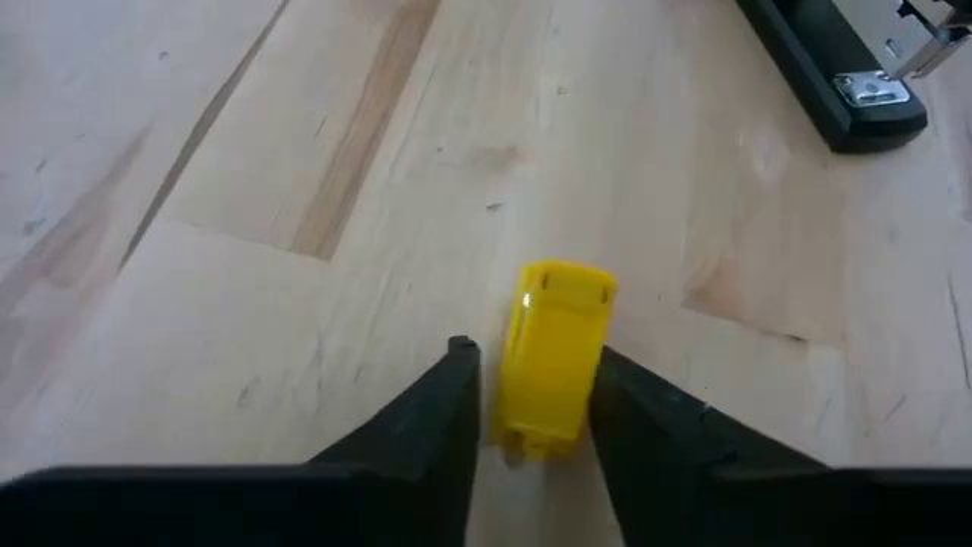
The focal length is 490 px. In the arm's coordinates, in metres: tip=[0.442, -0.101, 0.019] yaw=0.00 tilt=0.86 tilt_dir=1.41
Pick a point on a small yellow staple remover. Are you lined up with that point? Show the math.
Small yellow staple remover: pixel (555, 328)
Going straight down, the gripper lands at: (535, 363)
Error right in the image ≈ 0.002 m
Error up in the image ≈ 0.004 m
Image right, in the arm's axes = (cos(yaw), sin(yaw)) = (cos(0.00), sin(0.00)) = (1.000, 0.000)
Image up, in the arm's axes = (-sin(yaw), cos(yaw)) = (0.000, 1.000)
Move = error right * image right + error up * image up = 0.002 * (1.000, 0.000) + 0.004 * (0.000, 1.000) = (0.002, 0.004) m
Target = tip + move = (0.442, -0.101) + (0.002, 0.004) = (0.444, -0.097) m
Distance to move = sqrt(0.002^2 + 0.004^2) = 0.004 m
Lined up (within 0.02 m)? 0.004 < 0.02, so yes
